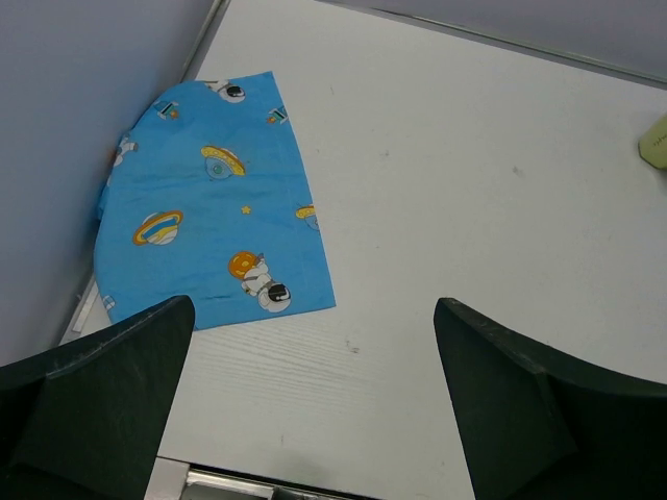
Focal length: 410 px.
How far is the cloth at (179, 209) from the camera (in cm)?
47.6
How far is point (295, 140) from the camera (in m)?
0.548
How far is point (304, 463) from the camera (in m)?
0.395
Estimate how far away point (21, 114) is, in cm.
32.8
